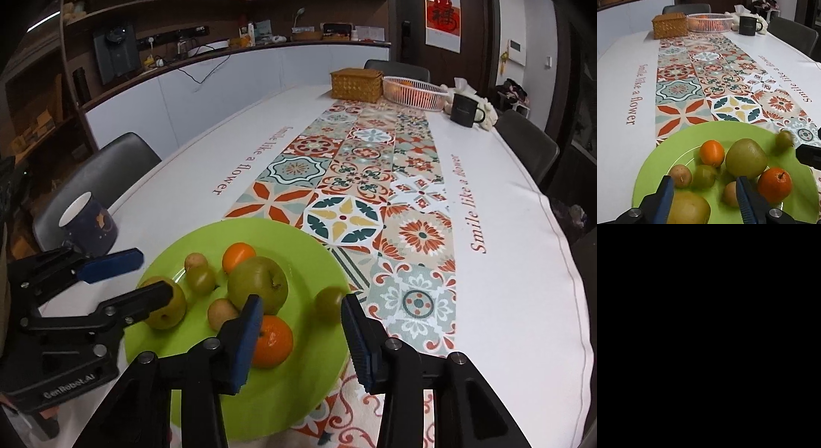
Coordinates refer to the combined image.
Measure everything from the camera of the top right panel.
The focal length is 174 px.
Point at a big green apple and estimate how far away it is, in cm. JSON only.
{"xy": [745, 158], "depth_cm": 18.2}
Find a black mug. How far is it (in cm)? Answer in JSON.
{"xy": [749, 25], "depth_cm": 68.6}
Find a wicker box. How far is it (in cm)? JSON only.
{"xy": [670, 25], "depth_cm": 64.9}
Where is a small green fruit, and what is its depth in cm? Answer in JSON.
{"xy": [784, 140], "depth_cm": 21.5}
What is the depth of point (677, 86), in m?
0.375
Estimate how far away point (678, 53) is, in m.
0.528
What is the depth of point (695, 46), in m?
0.577
